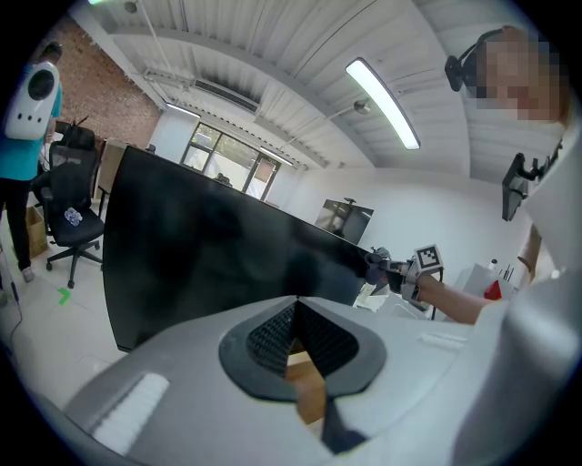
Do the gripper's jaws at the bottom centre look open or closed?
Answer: Closed or nearly closed
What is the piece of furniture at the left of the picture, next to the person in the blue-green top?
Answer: A black office chair
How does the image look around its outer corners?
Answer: Dark and rounded off
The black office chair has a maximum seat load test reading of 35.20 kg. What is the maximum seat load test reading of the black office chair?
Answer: The chair's maximum seat load test reading is 35.20 kg.
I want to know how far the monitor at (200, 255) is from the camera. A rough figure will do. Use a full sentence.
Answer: The monitor at (200, 255) is at a depth of 16 cm.
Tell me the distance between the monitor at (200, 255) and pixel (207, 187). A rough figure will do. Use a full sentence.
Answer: As the crow flies, the monitor at (200, 255) to pixel (207, 187) is 9 cm.
